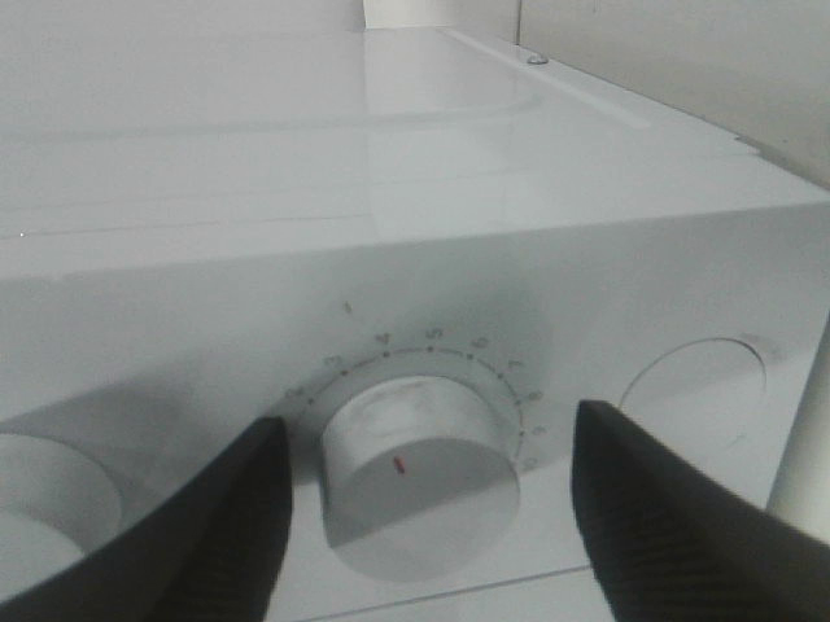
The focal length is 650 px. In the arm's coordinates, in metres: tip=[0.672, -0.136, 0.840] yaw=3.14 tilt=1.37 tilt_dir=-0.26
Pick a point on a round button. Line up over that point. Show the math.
Round button: at (708, 390)
Spot straight below the gripper: (416, 455)
Offset right in the image ≈ -0.005 m, after correcting for the viewing angle (in raw pixels, the point is right of the landing spot)
Offset up in the image ≈ 0.008 m
Image right, in the arm's axes = (cos(yaw), sin(yaw)) = (cos(3.14), sin(3.14)) = (-1.000, 0.002)
Image up, in the arm's axes = (-sin(yaw), cos(yaw)) = (-0.002, -1.000)
Move = offset right × image right + offset up × image up = -0.005 × (-1.000, 0.002) + 0.008 × (-0.002, -1.000) = (0.005, -0.008) m
Target = tip + move = (0.672, -0.136) + (0.005, -0.008) = (0.677, -0.144) m
Distance to move = √(0.005² + (-0.008)²) = 0.009 m
Lined up before moving (within 0.02 m)? 0.009 < 0.02, so yes
